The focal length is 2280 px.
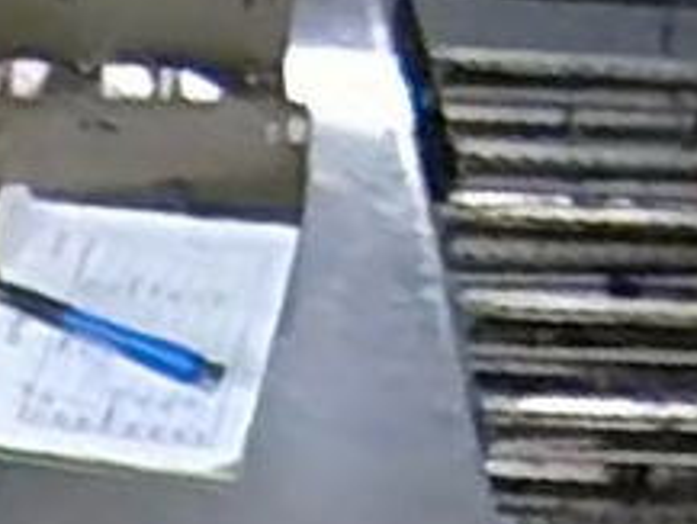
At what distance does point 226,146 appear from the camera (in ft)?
3.479

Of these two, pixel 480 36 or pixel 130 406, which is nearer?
pixel 130 406

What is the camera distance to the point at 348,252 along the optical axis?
41.82 inches

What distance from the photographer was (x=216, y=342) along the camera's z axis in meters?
0.972

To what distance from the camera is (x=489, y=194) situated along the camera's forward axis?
1161 mm

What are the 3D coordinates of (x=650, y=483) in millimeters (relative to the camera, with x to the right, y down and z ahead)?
(137, 101, 1067)

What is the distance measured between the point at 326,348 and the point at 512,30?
0.323 metres

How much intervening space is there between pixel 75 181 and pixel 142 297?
0.086 m

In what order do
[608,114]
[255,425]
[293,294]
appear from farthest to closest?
[608,114] > [293,294] > [255,425]

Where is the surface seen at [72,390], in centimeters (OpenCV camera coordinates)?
(-11.4, 5.3, 93.9)

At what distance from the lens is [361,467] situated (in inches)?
37.08

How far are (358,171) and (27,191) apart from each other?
17.1 centimetres

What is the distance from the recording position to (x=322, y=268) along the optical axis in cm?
104.8

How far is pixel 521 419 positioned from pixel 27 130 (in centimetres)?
26.6

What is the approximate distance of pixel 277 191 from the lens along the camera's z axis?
1.066m

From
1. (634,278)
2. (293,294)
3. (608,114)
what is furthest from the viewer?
(608,114)

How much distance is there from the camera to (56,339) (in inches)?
37.88

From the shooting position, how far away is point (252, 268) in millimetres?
1024

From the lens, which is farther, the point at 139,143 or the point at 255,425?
the point at 139,143

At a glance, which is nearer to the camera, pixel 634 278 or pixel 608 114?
pixel 634 278

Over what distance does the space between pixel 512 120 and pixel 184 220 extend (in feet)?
1.092

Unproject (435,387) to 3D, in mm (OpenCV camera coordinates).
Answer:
(37, 54, 997)

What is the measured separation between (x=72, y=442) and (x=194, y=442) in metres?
0.049
